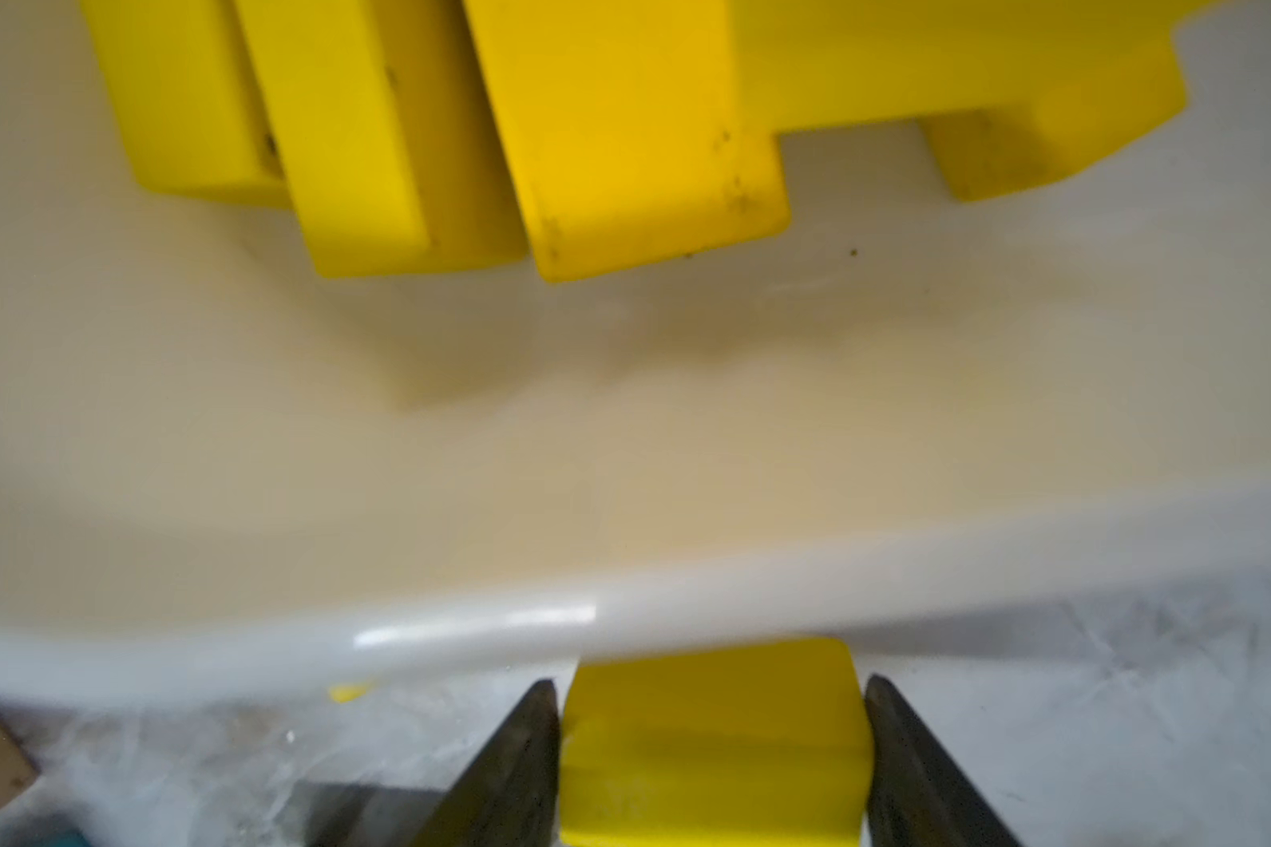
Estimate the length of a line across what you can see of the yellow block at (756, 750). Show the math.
Actual span ≈ 4.7 cm
Edges: (563, 734), (873, 760)
Span in pixels = √((873 − 563)² + (760 − 734)²) = 311 px
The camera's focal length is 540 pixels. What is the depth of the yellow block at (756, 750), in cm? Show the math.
Distance = focal length × actual span / span in pixels = 540 × 4.7 / 311 = 8.2 cm
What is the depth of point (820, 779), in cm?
8.1
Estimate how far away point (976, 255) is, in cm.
8.7
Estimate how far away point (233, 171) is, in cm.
6.1
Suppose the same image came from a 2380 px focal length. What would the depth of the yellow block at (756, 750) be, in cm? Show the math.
Distance = focal length × actual span / span in pixels = 2380 × 4.7 / 311 = 36.0 cm
